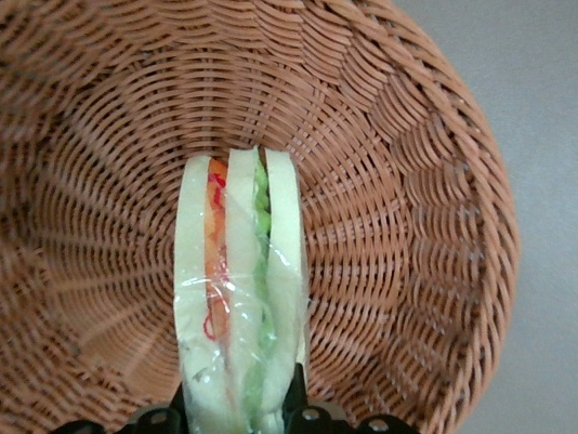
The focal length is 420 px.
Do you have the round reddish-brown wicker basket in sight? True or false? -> True
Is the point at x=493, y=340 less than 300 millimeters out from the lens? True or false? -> True
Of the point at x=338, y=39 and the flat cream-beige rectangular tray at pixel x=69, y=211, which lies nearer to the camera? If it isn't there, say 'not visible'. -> not visible
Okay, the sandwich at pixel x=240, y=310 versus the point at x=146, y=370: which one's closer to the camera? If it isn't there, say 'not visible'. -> sandwich at pixel x=240, y=310
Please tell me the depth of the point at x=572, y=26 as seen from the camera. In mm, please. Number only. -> 201
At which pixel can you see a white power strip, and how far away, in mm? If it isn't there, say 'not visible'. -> not visible
